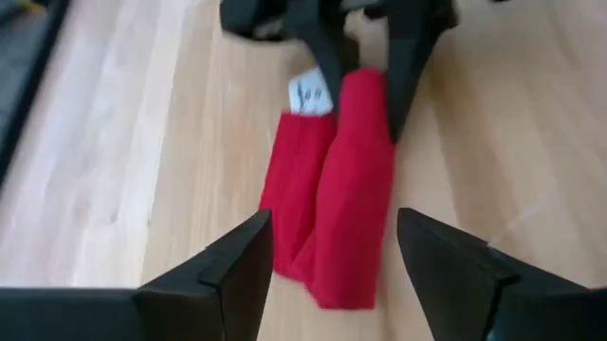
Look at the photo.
Q1. Would the hand remain short of the red cloth seen at x=332, y=260 following a 10 centimeters forward move along its axis?
A1. No

Q2. Would the hand remain short of the small white tag following a 6.3 centimeters forward move along its axis?
A2. Yes

Q3. To point the jaws dead-on at the small white tag, how much should they move horizontally and vertically in the gripper's frame? Give it in cm.
A3. 0.9 to the left, then 3.4 up

